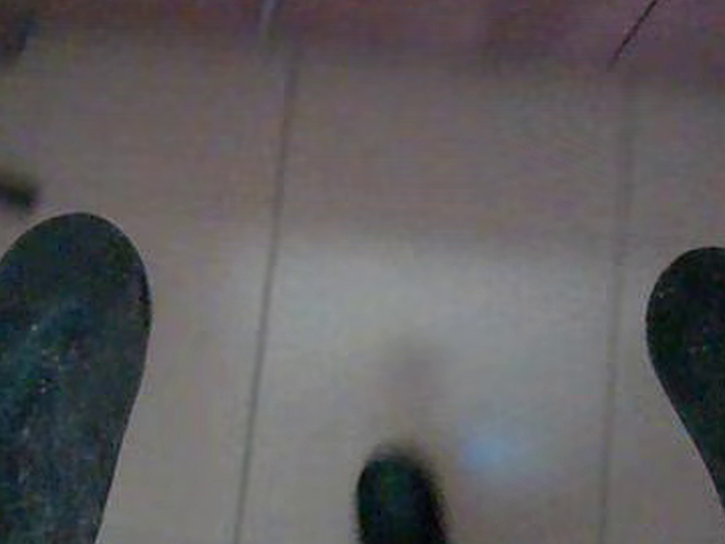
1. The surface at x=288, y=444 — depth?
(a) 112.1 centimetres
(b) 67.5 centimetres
b
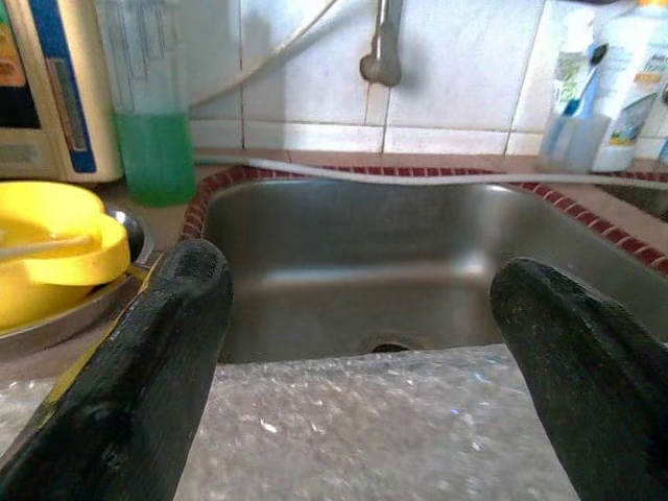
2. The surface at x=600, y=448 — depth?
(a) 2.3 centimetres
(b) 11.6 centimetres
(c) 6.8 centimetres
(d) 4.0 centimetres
c
